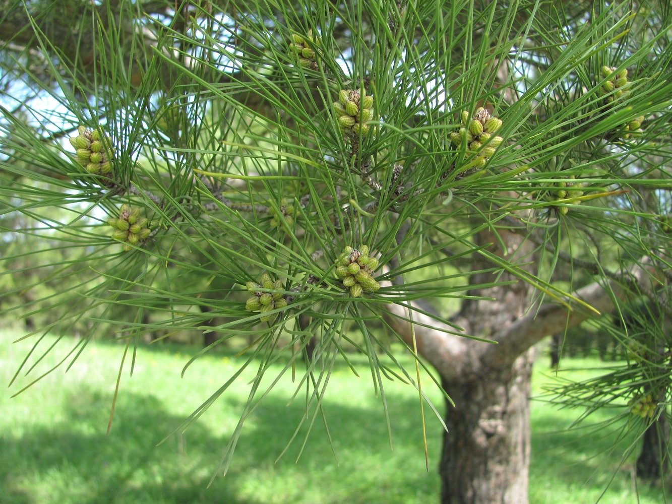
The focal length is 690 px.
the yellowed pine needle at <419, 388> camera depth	15.7 inches.
